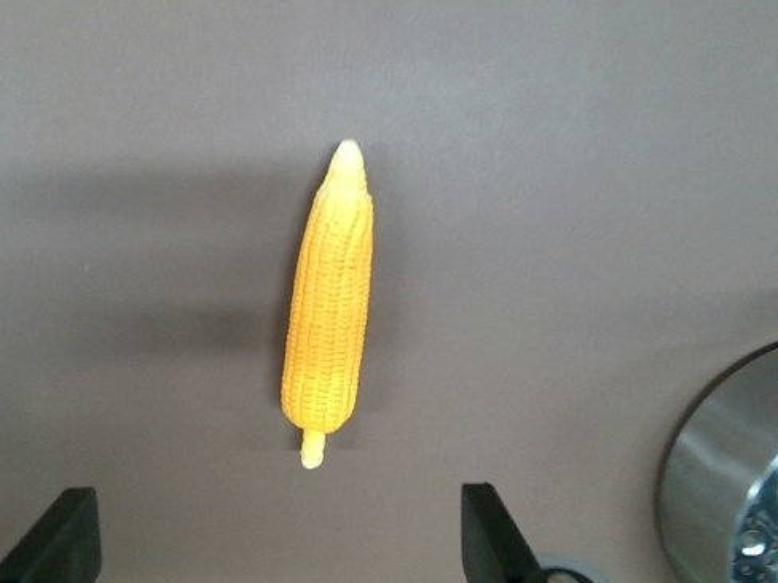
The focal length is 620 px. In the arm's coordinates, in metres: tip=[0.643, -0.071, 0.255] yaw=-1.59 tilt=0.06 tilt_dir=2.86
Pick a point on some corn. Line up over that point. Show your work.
Corn: at (329, 306)
Going straight down, the gripper lands at: (306, 305)
Gap right in the picture ≈ 0.014 m
Gap up in the picture ≈ -0.001 m
Picture right, in the arm's axes = (cos(yaw), sin(yaw)) = (cos(-1.59), sin(-1.59)) = (-0.019, -1.000)
Picture up, in the arm's axes = (-sin(yaw), cos(yaw)) = (1.000, -0.019)
Move = gap right * picture right + gap up * picture up = 0.014 * (-0.019, -1.000) + (-0.001) * (1.000, -0.019) = (-0.001, -0.014) m
Target = tip + move = (0.643, -0.071) + (-0.001, -0.014) = (0.642, -0.085) m
Length of the move = sqrt((-0.001)^2 + (-0.014)^2) = 0.014 m
Lined up before moving (within 0.02 m)? 0.014 < 0.02, so yes
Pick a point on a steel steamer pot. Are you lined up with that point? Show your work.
Steel steamer pot: at (748, 475)
Going straight down, the gripper lands at: (306, 305)
Gap right in the picture ≈ 0.257 m
Gap up in the picture ≈ -0.097 m
Picture right, in the arm's axes = (cos(yaw), sin(yaw)) = (cos(-1.59), sin(-1.59)) = (-0.019, -1.000)
Picture up, in the arm's axes = (-sin(yaw), cos(yaw)) = (1.000, -0.019)
Move = gap right * picture right + gap up * picture up = 0.257 * (-0.019, -1.000) + (-0.097) * (1.000, -0.019) = (-0.102, -0.255) m
Target = tip + move = (0.643, -0.071) + (-0.102, -0.255) = (0.541, -0.326) m
Length of the move = sqrt((-0.102)^2 + (-0.255)^2) = 0.275 m
Lined up (within 0.02 m)? 0.275 >= 0.02, so no
